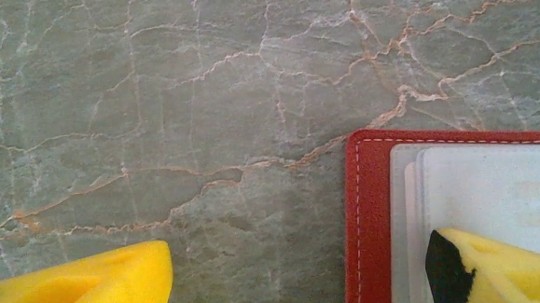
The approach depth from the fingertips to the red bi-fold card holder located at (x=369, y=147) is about 24 mm.
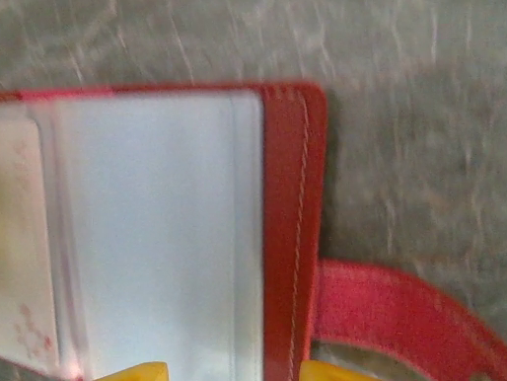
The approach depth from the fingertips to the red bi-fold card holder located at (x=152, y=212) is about 35 mm.
